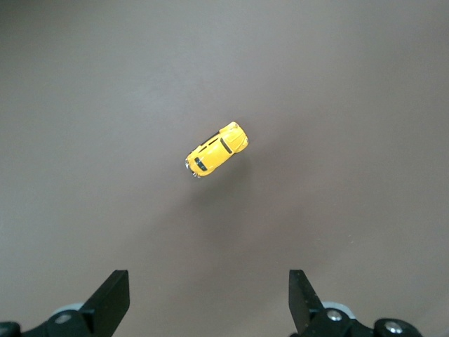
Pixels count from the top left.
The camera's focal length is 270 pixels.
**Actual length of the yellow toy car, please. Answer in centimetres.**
Around 10.8 centimetres

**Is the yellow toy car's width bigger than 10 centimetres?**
No

